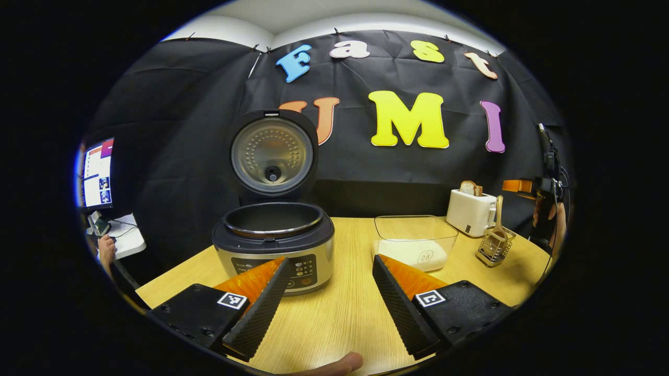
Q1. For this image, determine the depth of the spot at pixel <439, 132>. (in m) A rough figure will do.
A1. Roughly 0.51 meters.

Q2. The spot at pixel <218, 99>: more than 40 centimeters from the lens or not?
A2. Yes.

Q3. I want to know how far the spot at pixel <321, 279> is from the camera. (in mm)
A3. Roughly 220 millimeters.

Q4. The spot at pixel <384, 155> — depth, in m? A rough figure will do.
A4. Roughly 0.60 meters.

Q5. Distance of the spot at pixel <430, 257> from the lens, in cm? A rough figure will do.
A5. Roughly 26 centimeters.

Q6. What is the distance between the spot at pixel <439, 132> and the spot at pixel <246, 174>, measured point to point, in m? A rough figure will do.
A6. Roughly 0.66 meters.

